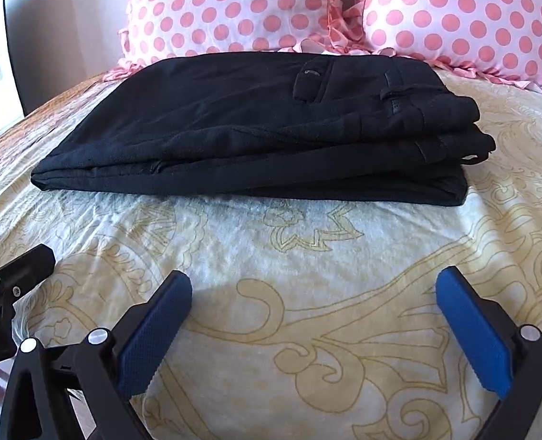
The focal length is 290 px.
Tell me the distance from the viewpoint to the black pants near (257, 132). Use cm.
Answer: about 13.8 cm
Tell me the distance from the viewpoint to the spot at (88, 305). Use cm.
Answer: about 11.7 cm
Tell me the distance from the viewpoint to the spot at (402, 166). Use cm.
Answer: about 13.1 cm
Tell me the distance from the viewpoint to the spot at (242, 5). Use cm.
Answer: about 37.7 cm
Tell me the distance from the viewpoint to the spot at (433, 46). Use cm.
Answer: about 32.7 cm
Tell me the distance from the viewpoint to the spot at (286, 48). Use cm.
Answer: about 39.7 cm
